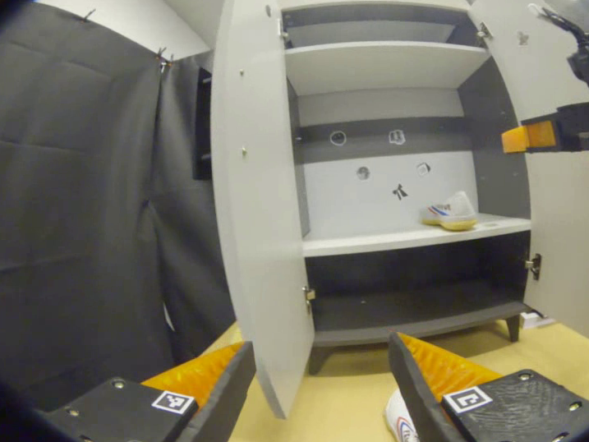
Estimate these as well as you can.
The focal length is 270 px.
What distance is there between the spot at pixel (167, 266) and the spot at pixel (152, 273)?
(A) 52 millimeters
(B) 35 millimeters
A
need distance the spot at pixel (158, 361) to the spot at pixel (101, 173)
(A) 986 millimeters
(B) 607 millimeters
B
Please report the distance between the lens and the spot at pixel (101, 173).
(A) 200 millimeters
(B) 331 millimeters
(C) 910 millimeters
(D) 549 millimeters
D
The spot at pixel (167, 266) — depth?
(A) 370 millimeters
(B) 880 millimeters
(C) 570 millimeters
(D) 1358 millimeters
C
Could you estimate how far the spot at pixel (184, 157) is from the camera?
(A) 553 millimeters
(B) 999 millimeters
A
How far is the spot at pixel (172, 140) away from the spot at pixel (146, 314)?
(A) 911 millimeters
(B) 1648 millimeters
(C) 2983 millimeters
(D) 503 millimeters
D
How far away does the spot at pixel (172, 140) sit from the point where this was shot?
(A) 89 millimeters
(B) 557 millimeters
(C) 302 millimeters
(D) 163 millimeters
B
